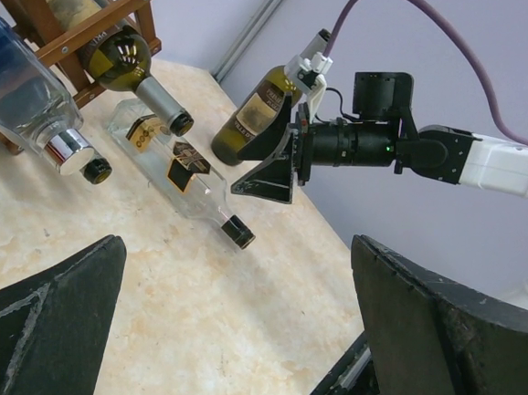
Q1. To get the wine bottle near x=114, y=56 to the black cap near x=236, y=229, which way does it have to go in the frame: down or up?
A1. down

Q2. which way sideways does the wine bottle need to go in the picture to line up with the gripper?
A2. right

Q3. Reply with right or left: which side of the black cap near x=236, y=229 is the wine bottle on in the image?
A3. left

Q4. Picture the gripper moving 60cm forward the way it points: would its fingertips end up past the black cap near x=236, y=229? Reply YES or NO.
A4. YES

